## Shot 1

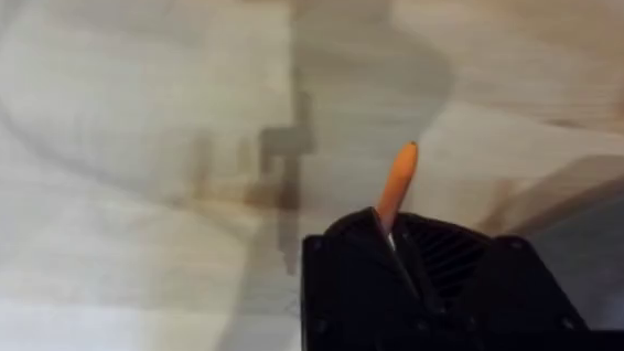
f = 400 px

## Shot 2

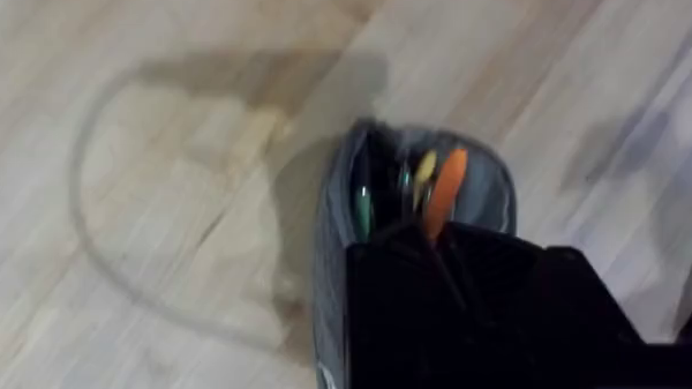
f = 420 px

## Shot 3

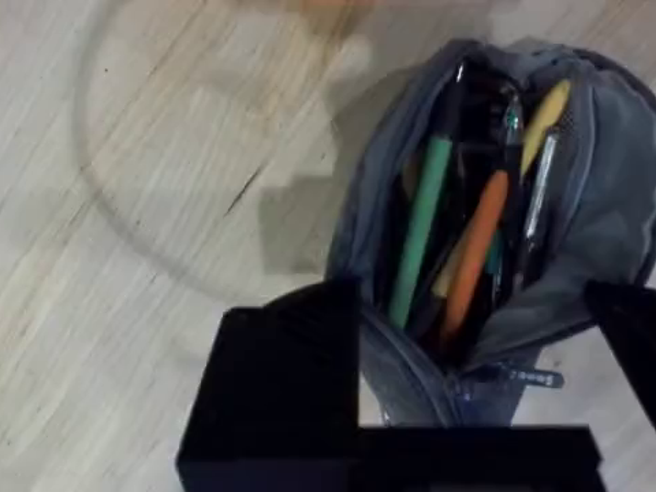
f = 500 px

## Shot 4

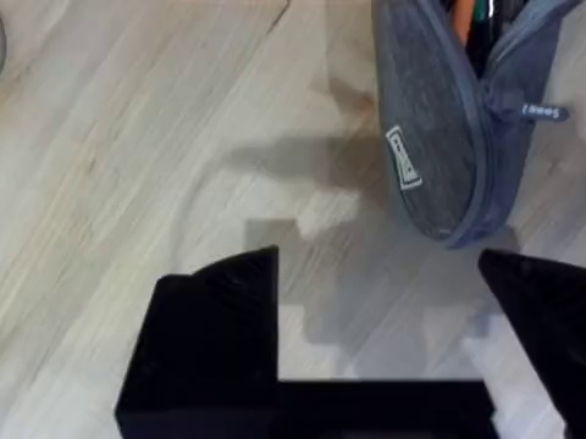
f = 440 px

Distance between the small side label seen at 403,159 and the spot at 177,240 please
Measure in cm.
16.9
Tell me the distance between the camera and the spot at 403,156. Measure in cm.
27.3
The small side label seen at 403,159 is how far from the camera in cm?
27.4
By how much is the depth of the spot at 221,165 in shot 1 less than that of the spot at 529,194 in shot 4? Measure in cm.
4.2
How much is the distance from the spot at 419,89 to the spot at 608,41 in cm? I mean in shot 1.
13.0
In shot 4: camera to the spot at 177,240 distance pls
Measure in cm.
32.5
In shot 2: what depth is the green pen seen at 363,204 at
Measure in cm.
24.9
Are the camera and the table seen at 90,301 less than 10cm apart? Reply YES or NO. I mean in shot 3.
NO.
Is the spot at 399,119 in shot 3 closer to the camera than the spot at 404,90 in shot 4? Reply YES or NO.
YES.
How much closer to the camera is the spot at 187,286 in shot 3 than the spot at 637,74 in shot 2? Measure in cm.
7.0
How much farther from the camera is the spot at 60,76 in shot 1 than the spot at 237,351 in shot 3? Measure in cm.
8.4
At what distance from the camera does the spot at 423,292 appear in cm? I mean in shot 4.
31.1
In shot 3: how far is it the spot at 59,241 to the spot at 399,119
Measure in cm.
18.7
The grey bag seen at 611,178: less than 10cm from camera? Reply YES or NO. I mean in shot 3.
NO.
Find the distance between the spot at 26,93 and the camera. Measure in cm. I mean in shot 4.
33.2
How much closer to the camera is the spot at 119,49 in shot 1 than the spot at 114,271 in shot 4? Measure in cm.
10.5
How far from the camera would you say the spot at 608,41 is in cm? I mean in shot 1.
27.8
